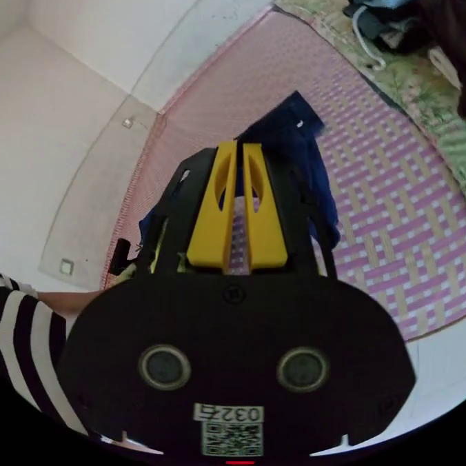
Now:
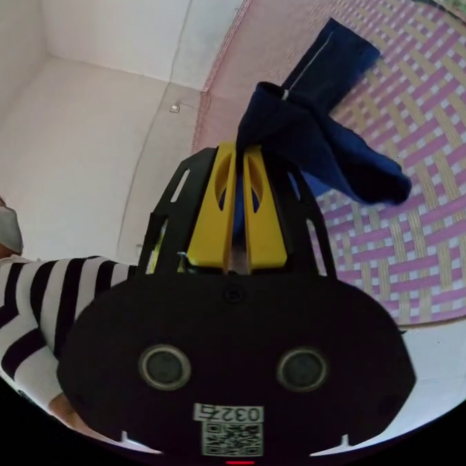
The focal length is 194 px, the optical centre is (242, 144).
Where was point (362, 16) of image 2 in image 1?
[341, 103]
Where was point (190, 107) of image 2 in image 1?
[143, 126]
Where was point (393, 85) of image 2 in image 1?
[354, 171]
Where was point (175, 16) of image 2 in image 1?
[158, 32]
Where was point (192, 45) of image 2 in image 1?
[163, 66]
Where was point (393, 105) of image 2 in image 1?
[351, 186]
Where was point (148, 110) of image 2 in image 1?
[100, 117]
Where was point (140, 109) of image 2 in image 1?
[93, 114]
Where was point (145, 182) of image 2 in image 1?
[81, 193]
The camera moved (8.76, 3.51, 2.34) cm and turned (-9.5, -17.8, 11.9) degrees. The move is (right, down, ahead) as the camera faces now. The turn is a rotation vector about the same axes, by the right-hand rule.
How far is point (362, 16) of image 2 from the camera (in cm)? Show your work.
In image 1: (341, 103)
Lens distortion: too large to triangulate
Depth by eye ~ 30.7 cm
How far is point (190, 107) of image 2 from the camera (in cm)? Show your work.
In image 1: (143, 126)
Lens distortion: too large to triangulate
Depth by eye ~ 195.0 cm
